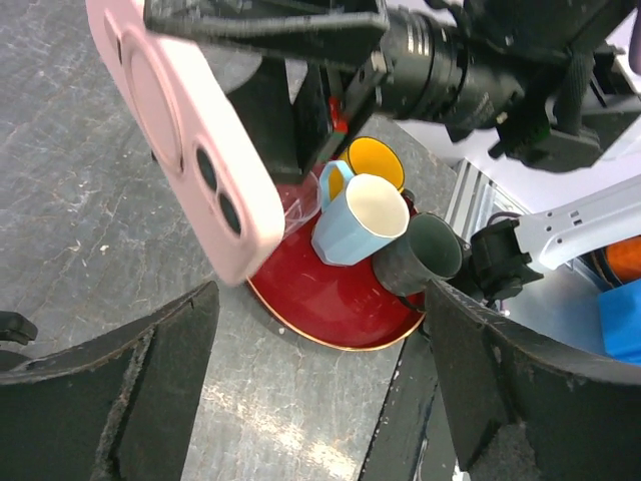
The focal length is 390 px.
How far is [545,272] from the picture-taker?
47.6 cm

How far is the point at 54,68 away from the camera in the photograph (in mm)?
452

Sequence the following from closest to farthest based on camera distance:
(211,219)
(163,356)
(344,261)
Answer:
(163,356)
(211,219)
(344,261)

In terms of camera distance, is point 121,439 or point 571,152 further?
point 571,152

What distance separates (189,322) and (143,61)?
0.09m

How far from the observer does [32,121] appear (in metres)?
0.41

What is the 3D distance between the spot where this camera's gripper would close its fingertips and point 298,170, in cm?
9.4

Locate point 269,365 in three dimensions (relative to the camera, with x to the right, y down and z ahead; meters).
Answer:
(-0.060, 0.132, 0.420)

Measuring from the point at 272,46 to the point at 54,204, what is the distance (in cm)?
35.8

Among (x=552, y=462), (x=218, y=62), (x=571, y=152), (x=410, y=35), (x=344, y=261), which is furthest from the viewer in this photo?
(x=218, y=62)

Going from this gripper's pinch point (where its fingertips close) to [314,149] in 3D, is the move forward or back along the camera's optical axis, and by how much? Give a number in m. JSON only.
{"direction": "forward", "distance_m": 0.055}

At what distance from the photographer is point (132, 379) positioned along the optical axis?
85mm

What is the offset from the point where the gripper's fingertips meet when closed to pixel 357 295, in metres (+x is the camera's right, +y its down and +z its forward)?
(0.041, 0.050, 0.358)

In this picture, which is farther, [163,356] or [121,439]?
[163,356]

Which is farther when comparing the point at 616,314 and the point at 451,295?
the point at 616,314

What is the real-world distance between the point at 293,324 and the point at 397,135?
425 millimetres

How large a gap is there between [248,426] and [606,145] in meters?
0.38

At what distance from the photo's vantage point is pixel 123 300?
0.38 metres

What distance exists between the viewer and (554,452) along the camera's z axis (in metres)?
0.07

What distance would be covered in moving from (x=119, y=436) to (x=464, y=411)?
0.09 metres

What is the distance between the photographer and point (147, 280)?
399 millimetres

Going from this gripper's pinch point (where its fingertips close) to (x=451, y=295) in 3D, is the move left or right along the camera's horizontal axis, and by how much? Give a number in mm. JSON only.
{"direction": "right", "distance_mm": 41}

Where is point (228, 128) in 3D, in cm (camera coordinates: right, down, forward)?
(-3.1, -3.6, 12.4)

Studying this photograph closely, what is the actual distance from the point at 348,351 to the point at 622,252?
2.183ft

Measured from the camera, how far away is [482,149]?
76.0cm

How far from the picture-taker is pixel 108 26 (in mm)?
152

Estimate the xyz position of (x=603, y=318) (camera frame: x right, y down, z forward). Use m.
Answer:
(0.537, 0.148, 0.752)
